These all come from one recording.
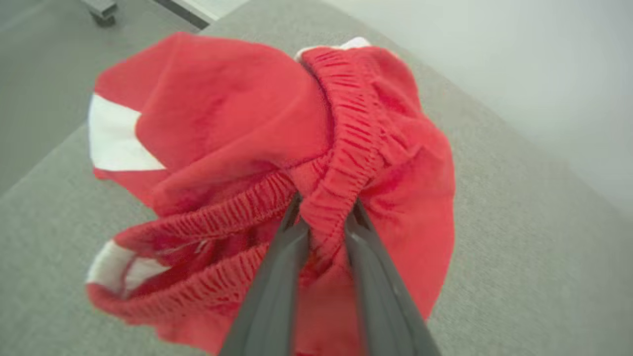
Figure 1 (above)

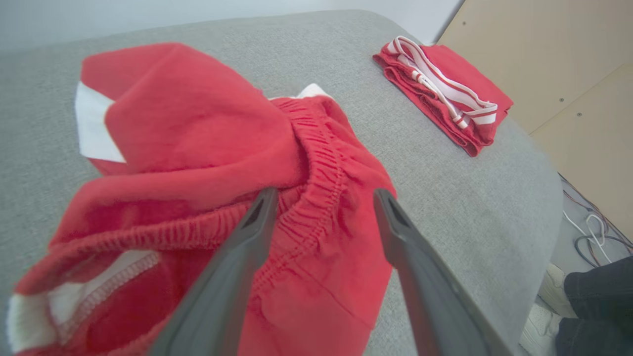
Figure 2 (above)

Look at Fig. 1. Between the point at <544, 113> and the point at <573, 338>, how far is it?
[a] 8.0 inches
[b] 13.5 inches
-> b
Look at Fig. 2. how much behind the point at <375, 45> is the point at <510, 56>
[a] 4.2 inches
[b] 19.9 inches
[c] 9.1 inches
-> b
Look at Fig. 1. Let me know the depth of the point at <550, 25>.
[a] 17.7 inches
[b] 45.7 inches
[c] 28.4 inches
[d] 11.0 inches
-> d
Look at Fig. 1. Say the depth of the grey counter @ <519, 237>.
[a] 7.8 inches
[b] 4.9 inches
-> a
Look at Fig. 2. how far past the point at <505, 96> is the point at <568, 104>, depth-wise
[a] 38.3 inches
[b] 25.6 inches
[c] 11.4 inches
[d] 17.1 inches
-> d
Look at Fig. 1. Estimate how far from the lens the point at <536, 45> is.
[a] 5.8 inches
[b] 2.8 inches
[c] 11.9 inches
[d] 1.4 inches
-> c
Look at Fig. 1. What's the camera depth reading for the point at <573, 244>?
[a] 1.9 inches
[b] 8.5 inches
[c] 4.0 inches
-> b
